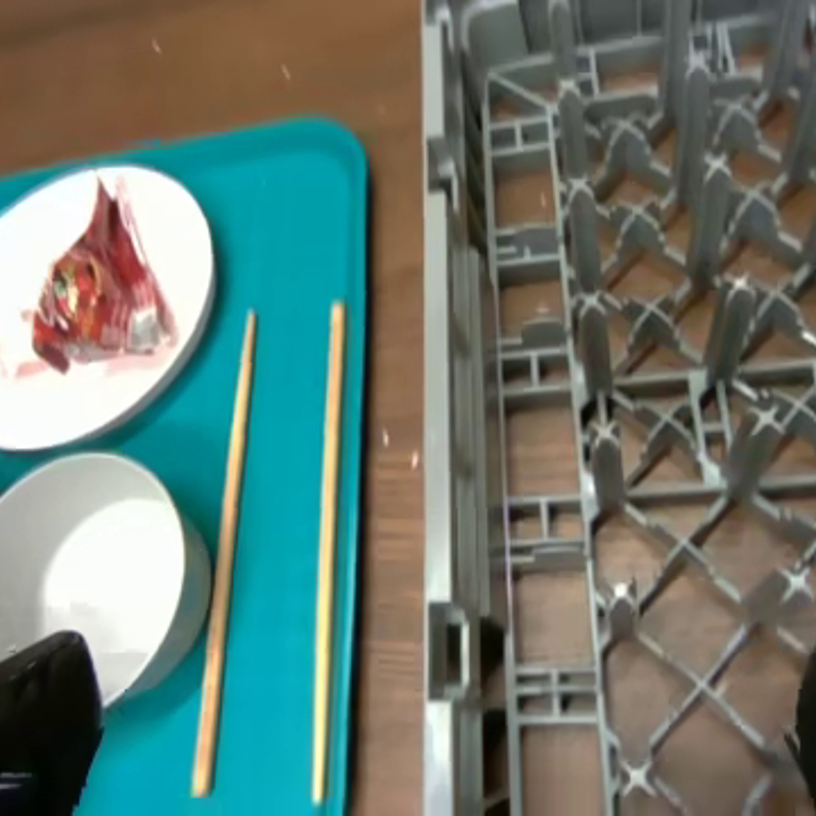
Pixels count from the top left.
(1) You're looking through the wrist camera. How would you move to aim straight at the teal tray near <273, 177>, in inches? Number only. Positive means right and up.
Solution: [-4.2, 0.4]
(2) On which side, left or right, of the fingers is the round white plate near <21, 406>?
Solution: left
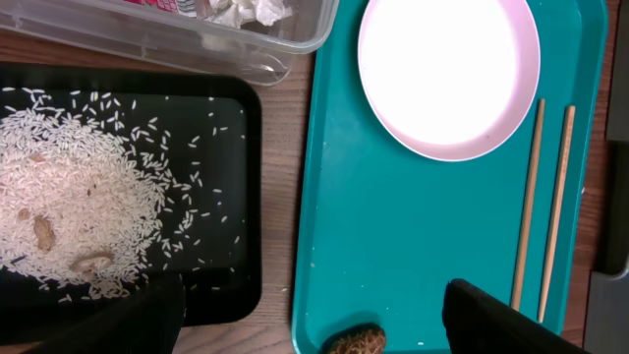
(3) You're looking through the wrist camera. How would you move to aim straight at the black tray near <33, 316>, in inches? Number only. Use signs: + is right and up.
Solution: [-8.5, -5.1]
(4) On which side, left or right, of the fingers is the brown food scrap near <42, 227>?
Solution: left
